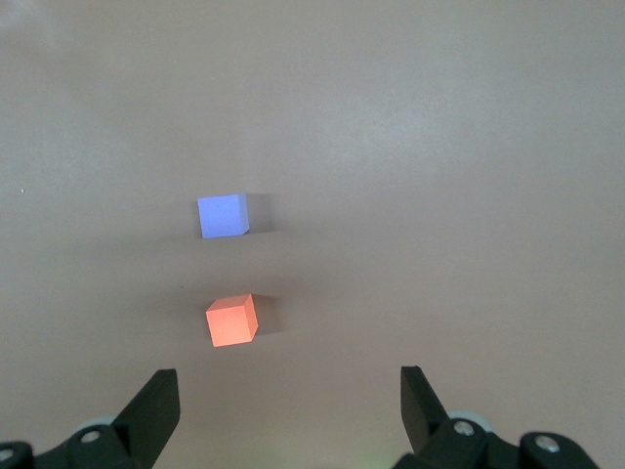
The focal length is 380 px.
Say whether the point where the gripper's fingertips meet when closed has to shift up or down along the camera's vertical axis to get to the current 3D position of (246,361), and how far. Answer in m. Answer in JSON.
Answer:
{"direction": "down", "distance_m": 0.162}

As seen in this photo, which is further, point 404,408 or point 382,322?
point 382,322

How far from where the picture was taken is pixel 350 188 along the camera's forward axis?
1.995 feet

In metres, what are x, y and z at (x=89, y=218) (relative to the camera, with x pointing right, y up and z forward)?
(-0.379, 0.030, 0.630)

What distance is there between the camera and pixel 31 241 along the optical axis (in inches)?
25.19

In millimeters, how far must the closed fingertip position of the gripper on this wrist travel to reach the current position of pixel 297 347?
517

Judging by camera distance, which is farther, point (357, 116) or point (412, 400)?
point (357, 116)

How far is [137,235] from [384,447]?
583mm

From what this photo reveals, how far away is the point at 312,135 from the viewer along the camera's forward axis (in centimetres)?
59.5

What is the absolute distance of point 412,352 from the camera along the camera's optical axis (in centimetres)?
65.7

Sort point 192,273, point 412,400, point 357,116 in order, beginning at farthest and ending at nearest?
point 192,273 → point 357,116 → point 412,400

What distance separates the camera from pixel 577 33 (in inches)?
21.90

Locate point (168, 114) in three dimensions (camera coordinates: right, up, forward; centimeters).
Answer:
(-23.2, 19.2, 59.5)

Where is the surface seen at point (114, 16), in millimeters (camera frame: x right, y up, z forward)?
(-306, 336, 571)

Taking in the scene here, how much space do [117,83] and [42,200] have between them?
23.5 cm

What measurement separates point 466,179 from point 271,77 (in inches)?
13.54

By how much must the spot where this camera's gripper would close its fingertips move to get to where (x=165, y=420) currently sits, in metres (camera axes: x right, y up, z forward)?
(-0.044, -0.008, -0.026)

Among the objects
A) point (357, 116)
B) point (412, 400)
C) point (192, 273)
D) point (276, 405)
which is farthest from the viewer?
point (276, 405)

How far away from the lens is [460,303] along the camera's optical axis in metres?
0.638

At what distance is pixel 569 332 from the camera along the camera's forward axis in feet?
2.106

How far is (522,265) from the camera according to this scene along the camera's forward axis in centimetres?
62.2

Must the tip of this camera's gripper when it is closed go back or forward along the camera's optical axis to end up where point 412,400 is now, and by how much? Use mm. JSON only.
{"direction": "back", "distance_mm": 31}

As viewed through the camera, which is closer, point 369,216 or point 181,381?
point 369,216

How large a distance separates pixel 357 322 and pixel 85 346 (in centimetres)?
49.0

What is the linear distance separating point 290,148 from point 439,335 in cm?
40.5

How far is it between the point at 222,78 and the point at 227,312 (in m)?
0.363

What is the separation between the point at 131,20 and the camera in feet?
1.874
